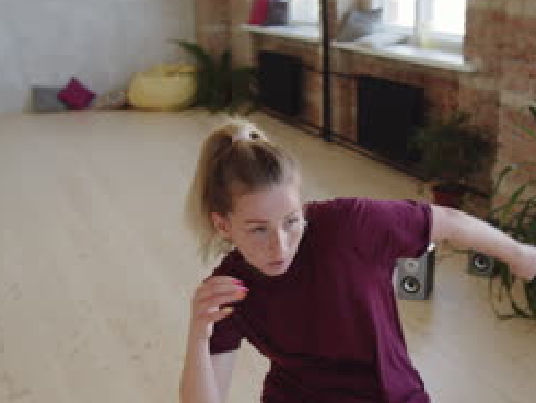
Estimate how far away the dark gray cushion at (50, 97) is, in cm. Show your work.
Endpoints: (30, 107), (66, 107)
Real size ≈ 38.2 cm
Size in pixels = 66 − 30 = 36 px
Focal length ≈ 720 px
Distance = focal length × real size / size in pixels = 720 × 38.2 / 36 = 764.0 cm
